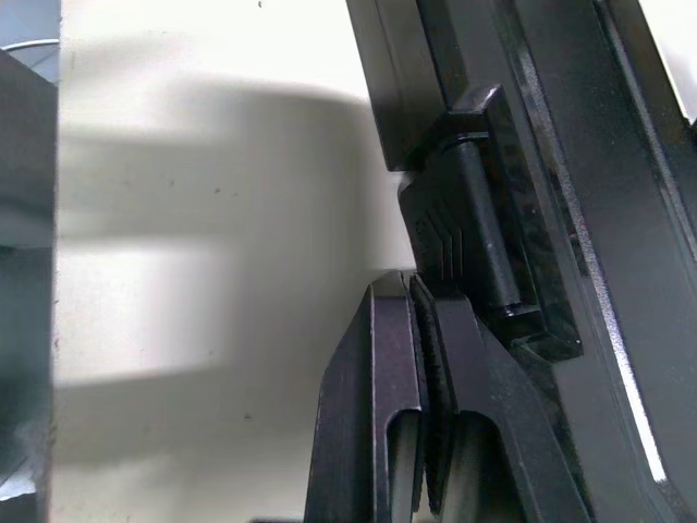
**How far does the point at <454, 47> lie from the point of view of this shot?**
81 millimetres

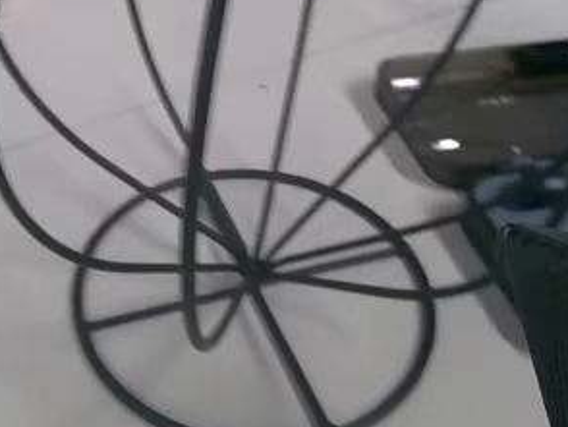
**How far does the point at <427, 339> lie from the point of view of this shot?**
263 millimetres

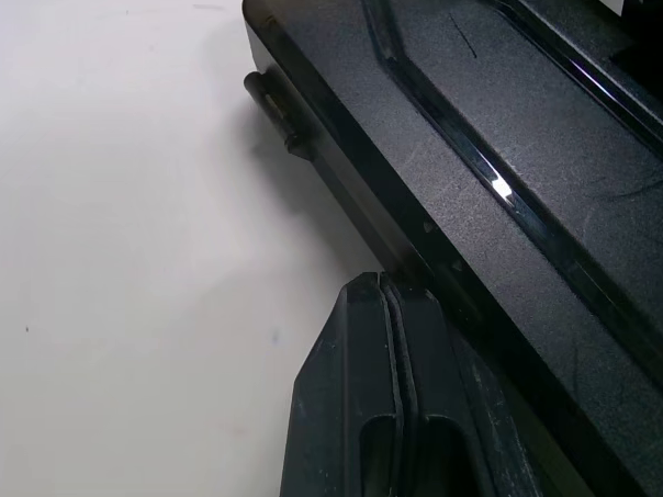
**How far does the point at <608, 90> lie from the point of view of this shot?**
92 millimetres

